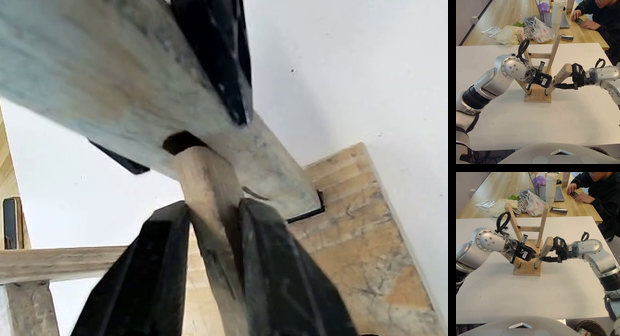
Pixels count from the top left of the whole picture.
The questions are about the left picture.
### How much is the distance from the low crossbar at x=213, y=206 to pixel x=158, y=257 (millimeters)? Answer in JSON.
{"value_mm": 28}

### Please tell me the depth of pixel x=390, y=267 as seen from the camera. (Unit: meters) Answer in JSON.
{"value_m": 0.158}

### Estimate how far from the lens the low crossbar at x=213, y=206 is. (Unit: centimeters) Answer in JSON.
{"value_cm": 9.0}

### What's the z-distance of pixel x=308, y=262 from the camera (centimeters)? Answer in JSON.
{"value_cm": 6.7}

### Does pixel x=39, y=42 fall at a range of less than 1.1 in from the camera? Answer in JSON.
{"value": false}

